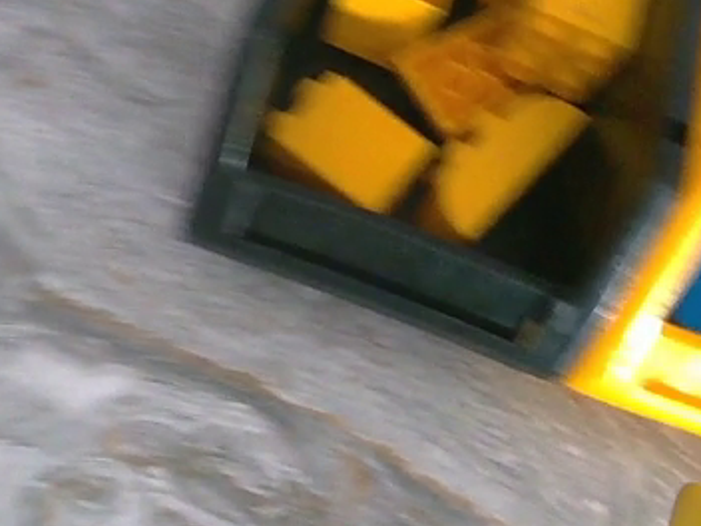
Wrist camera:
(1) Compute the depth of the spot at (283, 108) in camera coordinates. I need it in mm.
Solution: 244 mm
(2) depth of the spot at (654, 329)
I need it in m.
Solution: 0.224 m
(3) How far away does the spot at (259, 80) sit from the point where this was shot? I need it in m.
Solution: 0.206 m
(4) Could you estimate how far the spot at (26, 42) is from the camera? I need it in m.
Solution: 0.267 m
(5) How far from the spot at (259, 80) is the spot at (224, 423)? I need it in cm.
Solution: 10.4 cm
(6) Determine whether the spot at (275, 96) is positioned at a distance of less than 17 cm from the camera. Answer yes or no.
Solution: No
